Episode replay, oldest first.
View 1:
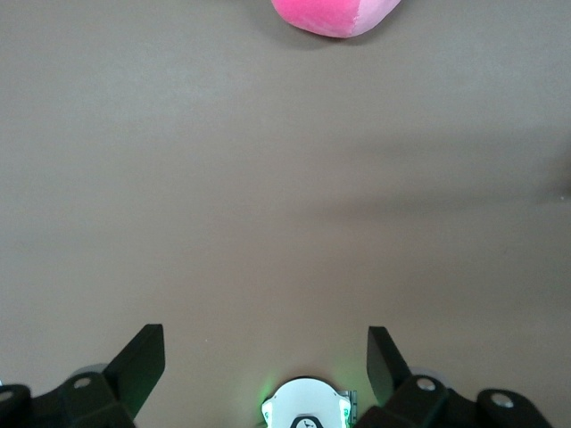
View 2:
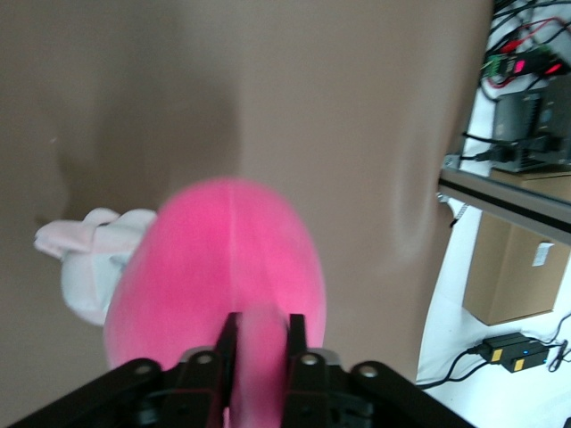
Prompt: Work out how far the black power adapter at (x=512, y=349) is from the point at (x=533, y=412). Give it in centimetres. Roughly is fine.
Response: Looks like 28 cm.

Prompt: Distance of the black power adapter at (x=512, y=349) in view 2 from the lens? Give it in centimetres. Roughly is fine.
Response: The camera is 75 cm from the black power adapter at (x=512, y=349) in view 2.

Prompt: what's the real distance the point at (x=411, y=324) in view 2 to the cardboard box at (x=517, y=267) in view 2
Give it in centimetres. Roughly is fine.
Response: About 22 cm.

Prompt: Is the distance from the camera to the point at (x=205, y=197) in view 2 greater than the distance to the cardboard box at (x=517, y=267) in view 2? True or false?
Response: false

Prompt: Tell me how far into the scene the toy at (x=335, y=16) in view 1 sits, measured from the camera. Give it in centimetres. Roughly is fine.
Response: I'd say 42 cm.

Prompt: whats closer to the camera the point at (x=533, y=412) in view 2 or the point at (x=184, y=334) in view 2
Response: Pretty sure it's the point at (x=184, y=334) in view 2.

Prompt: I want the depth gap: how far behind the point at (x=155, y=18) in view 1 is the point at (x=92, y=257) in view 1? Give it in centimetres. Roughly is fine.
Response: Estimated 12 cm.

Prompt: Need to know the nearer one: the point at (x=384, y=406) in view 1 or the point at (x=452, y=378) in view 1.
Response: That would be the point at (x=384, y=406) in view 1.

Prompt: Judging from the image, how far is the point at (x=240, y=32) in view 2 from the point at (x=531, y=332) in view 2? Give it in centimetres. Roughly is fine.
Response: Approximately 86 cm.

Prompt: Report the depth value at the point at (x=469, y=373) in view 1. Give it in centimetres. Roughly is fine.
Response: Maybe 70 cm.

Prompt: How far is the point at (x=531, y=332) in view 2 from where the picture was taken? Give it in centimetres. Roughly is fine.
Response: That's 78 cm.

